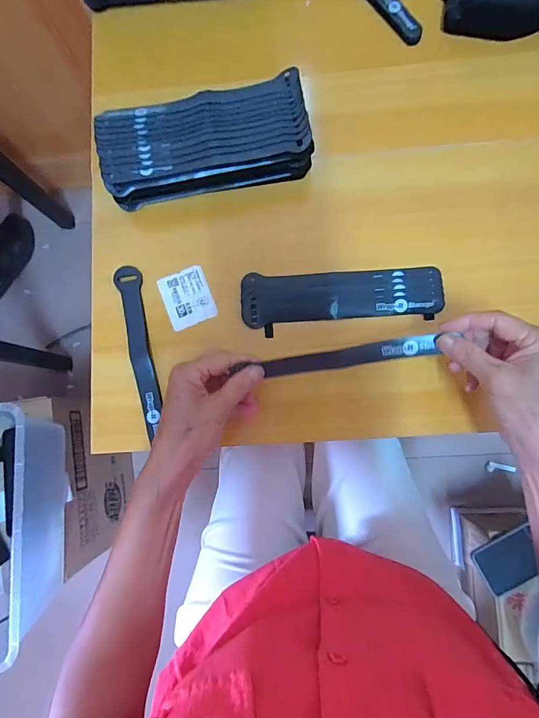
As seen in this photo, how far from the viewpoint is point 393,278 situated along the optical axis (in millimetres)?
399

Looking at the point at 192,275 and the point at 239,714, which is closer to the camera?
the point at 239,714

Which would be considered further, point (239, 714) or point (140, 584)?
point (140, 584)

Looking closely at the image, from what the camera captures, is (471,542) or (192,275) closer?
(192,275)

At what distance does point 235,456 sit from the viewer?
49.0 centimetres

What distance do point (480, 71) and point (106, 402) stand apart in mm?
559

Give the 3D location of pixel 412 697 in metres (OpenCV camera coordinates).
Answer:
(0.079, 0.187, 0.219)

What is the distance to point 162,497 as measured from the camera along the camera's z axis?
28.9 centimetres

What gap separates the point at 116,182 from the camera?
37.9 cm

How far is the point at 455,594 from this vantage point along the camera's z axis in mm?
444

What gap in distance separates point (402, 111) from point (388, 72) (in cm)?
4.5

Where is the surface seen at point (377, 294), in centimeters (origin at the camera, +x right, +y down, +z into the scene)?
(10.8, -6.5, 39.8)

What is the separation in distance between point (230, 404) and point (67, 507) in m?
0.46

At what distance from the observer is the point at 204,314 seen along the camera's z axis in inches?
16.04

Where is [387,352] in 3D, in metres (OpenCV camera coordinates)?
(0.103, -0.006, 0.343)

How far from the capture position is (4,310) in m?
0.96

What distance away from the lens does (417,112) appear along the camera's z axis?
48.0 cm

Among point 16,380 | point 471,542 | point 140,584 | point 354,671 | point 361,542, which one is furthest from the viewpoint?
point 16,380

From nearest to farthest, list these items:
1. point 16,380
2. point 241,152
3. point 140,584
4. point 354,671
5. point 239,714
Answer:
point 239,714 < point 354,671 < point 140,584 < point 241,152 < point 16,380

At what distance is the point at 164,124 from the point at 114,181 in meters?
0.07

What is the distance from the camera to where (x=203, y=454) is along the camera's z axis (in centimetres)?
30.1

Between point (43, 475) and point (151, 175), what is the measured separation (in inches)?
18.36

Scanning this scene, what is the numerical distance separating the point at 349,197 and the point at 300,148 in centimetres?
11.5
